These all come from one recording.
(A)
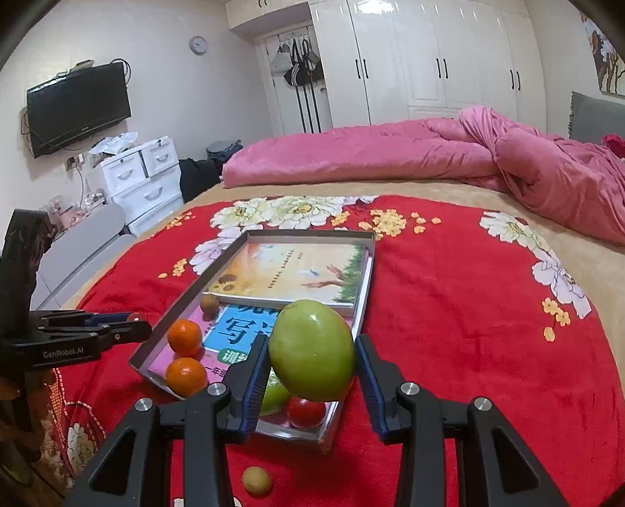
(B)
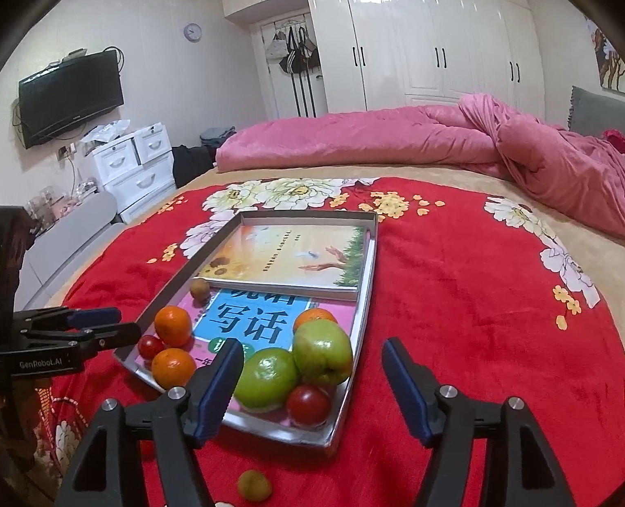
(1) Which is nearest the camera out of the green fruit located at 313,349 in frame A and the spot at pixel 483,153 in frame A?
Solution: The green fruit located at 313,349 in frame A
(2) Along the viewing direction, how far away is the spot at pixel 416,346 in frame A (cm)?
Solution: 21.3 cm
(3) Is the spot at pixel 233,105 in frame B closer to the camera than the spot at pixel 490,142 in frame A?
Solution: No
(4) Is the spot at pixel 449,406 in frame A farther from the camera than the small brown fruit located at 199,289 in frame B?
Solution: No
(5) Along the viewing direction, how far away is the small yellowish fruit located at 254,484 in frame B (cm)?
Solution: 10.6 cm
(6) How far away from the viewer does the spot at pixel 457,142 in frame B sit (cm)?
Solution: 55.4 cm
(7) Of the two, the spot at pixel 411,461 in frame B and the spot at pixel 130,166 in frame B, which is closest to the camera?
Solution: The spot at pixel 411,461 in frame B
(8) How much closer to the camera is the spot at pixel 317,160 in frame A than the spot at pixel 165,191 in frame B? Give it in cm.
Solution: 64.9 cm
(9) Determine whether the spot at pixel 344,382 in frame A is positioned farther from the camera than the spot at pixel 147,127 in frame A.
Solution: No
